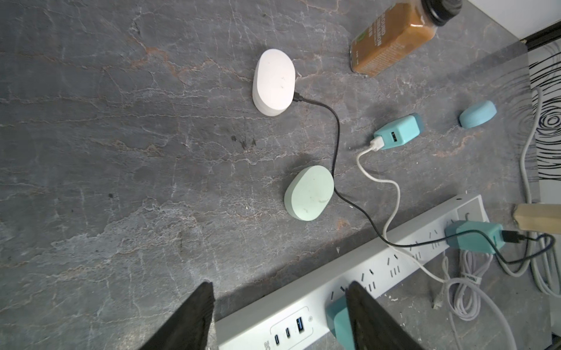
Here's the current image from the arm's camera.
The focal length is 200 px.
I'm about to grab the white earbud case located at (273, 82). How wide is it?
4.2 centimeters

Is the blue case located at (478, 114) more than 7 centimeters in width?
nope

Which of these is closer to the viewer: the blue case located at (478, 114) or the mint case located at (310, 192)?
the mint case

Where along the depth axis is the white earbud case located at (273, 82), counting from the camera?
19.1 centimeters

